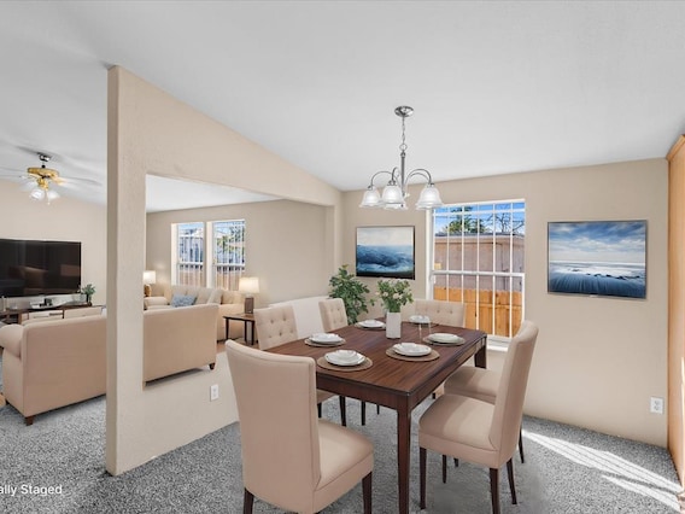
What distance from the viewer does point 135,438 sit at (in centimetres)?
252

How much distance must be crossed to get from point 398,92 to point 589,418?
10.3 ft

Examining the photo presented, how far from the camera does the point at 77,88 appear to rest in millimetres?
2667

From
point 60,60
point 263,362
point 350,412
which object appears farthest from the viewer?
point 350,412

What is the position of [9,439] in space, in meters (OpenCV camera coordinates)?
(-2.61, 1.43, 2.83)

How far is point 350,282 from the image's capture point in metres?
4.35

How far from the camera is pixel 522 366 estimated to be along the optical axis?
200cm

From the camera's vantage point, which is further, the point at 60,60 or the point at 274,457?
the point at 60,60

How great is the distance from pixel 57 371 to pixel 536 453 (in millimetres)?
4075

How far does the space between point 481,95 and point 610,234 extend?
1761 millimetres

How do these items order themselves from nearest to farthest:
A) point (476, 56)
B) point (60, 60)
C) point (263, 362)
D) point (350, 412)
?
point (263, 362) → point (476, 56) → point (60, 60) → point (350, 412)

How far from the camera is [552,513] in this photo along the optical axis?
215 cm

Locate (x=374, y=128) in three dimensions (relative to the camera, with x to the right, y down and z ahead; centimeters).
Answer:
(25, -101, 288)

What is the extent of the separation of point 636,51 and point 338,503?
112 inches

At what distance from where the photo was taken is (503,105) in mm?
2382

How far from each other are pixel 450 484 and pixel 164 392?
2.12 meters

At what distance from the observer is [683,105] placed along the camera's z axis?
84.7 inches

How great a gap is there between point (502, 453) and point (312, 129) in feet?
8.53

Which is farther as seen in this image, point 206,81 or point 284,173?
point 284,173

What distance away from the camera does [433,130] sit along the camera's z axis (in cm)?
282

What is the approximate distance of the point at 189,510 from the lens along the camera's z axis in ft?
6.89

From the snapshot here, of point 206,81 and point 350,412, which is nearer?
point 206,81

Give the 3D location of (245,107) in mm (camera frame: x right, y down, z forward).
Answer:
(-742, -1135, 2789)
